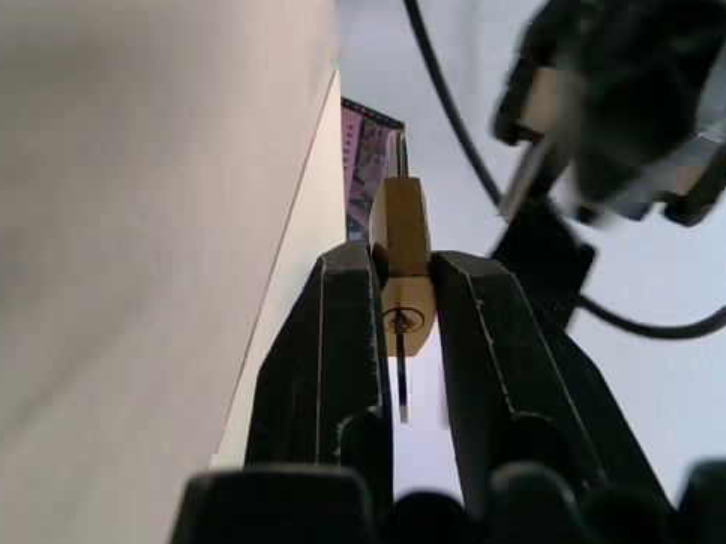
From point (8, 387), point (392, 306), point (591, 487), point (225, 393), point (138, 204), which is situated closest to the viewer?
point (591, 487)

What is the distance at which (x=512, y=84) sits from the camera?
143 mm

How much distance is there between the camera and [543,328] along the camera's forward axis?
74 mm

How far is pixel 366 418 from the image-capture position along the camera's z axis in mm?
63

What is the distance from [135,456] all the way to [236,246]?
13.2 centimetres

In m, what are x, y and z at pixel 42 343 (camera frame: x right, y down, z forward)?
(-0.092, 0.021, 0.169)

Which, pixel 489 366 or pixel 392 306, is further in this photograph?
pixel 392 306

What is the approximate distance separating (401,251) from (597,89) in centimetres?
4.5

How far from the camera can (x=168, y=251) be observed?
0.24 metres

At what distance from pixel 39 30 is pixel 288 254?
32.7cm

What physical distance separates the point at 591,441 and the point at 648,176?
7.2 cm

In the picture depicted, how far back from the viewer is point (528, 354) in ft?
0.23

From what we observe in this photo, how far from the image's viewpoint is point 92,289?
188 millimetres

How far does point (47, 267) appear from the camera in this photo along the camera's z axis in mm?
163

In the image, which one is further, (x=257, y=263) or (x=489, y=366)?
(x=257, y=263)

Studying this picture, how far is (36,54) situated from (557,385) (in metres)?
0.14

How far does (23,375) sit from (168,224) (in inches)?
3.55

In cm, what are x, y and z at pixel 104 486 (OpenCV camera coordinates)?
(-9.4, 7.8, 21.7)

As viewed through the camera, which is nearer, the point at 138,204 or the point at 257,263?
the point at 138,204

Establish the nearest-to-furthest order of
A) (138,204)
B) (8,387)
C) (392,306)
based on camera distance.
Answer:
(392,306) → (8,387) → (138,204)

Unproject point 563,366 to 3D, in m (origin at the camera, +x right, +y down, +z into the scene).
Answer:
(0.023, 0.011, 0.069)

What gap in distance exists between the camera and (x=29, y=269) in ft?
0.51

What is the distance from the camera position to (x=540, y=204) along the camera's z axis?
15.0 cm
